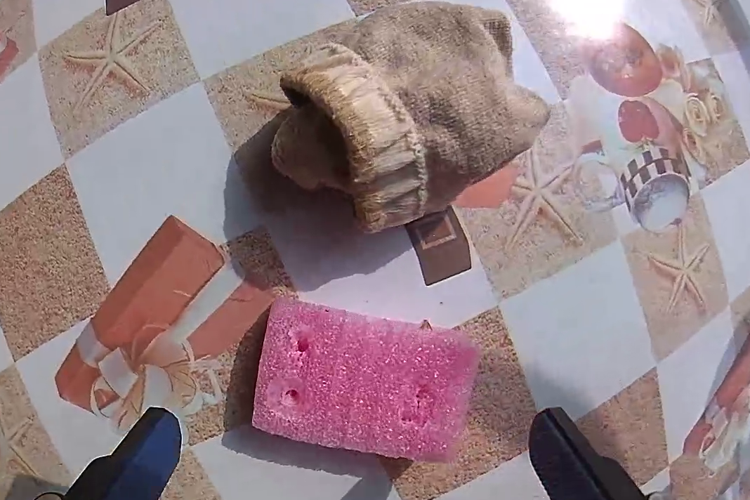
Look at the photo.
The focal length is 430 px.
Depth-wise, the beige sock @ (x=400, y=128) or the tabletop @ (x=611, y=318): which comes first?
beige sock
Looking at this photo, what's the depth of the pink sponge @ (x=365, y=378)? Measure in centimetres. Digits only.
13.2
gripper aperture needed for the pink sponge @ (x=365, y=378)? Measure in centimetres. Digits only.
4.4
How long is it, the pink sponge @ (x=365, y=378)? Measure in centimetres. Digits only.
6.9
